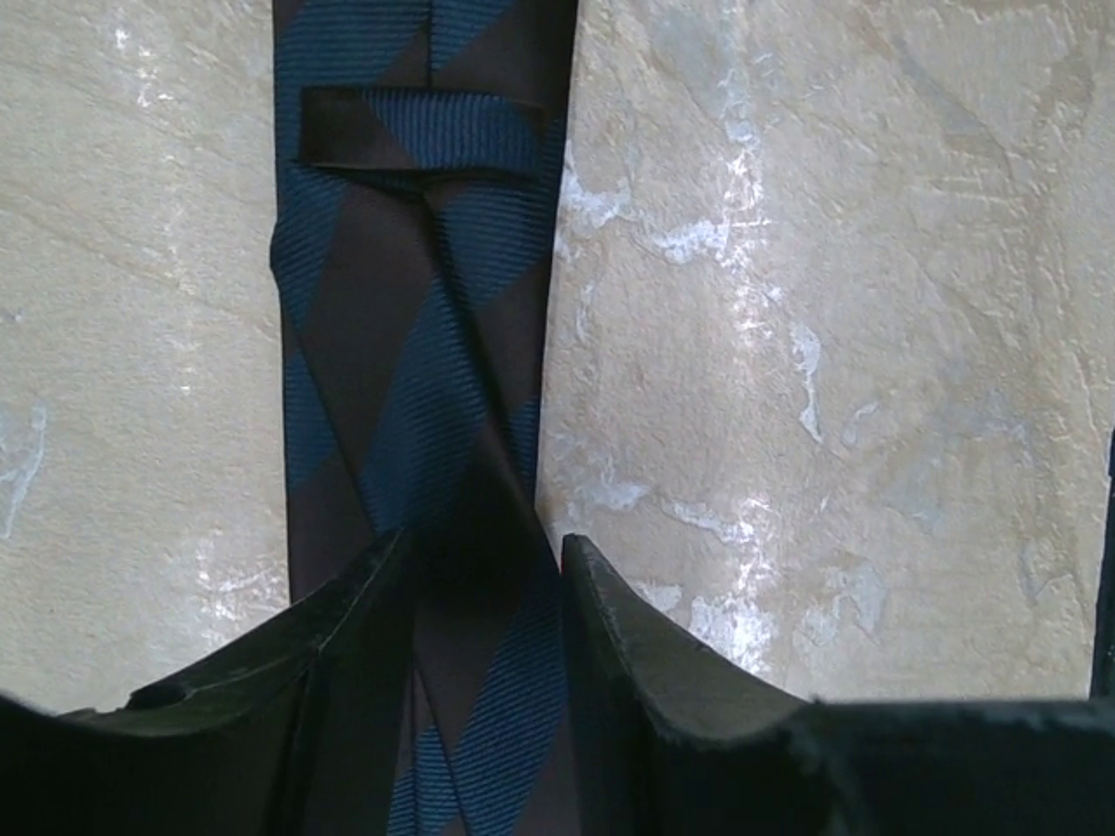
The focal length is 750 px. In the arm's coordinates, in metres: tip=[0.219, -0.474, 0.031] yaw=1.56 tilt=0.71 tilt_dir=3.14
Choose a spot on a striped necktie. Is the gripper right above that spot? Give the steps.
Striped necktie: pixel (420, 86)
Where the gripper would land: (490, 533)
Offset right in the image ≈ -0.014 m
Offset up in the image ≈ 0.088 m
Image right, in the arm's axes = (cos(yaw), sin(yaw)) = (cos(1.56), sin(1.56)) = (0.011, 1.000)
Image up, in the arm's axes = (-sin(yaw), cos(yaw)) = (-1.000, 0.011)
Move = offset right * image right + offset up * image up = -0.014 * (0.011, 1.000) + 0.088 * (-1.000, 0.011) = (-0.088, -0.013) m
Goal = tip + move = (0.219, -0.474) + (-0.088, -0.013) = (0.131, -0.487) m
Length of the move = sqrt((-0.088)^2 + (-0.013)^2) = 0.089 m
Lined up (within 0.02 m)? 0.089 >= 0.02, so no
